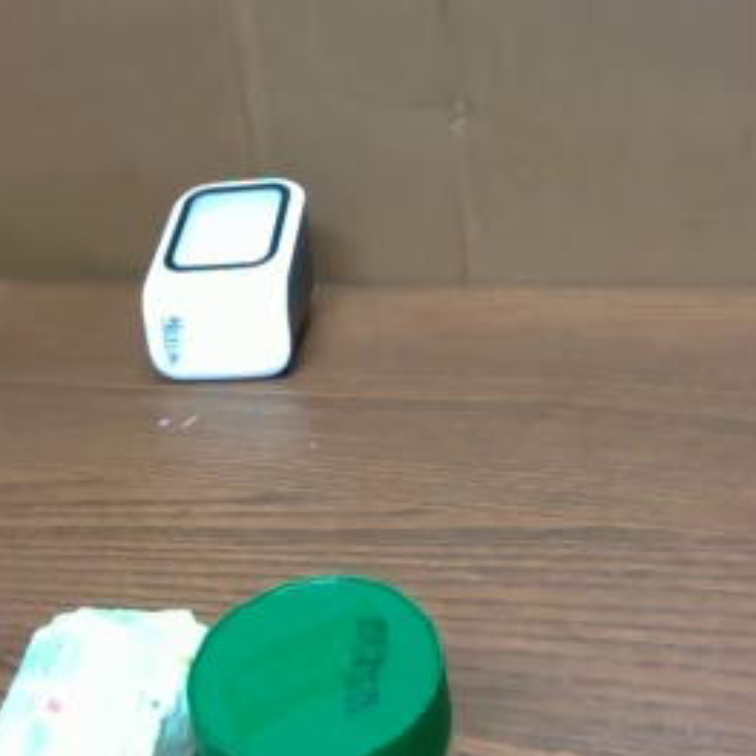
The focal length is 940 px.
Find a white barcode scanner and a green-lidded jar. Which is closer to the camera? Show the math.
White barcode scanner: at (225, 303), depth ~ 54.3 cm
Green-lidded jar: at (320, 697), depth ~ 22.6 cm
Depths: 22.6 < 54.3
Answer: green-lidded jar
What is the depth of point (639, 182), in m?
0.584
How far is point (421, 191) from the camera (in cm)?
63.7
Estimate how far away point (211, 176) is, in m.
0.690
